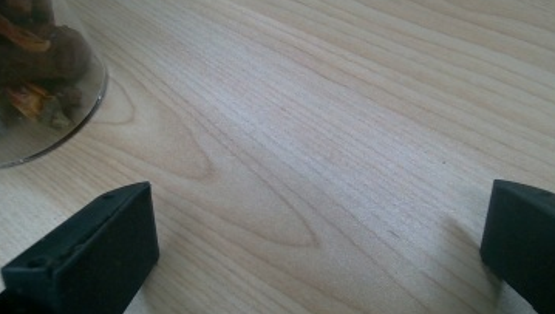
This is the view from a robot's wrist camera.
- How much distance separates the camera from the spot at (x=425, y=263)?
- 9.3 centimeters
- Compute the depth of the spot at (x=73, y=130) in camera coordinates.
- 11.6 centimeters
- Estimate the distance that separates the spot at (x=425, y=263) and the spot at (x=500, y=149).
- 4.9 centimeters
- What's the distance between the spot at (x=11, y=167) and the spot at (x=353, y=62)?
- 12.3 centimeters
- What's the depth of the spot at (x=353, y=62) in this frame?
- 12.9 centimeters
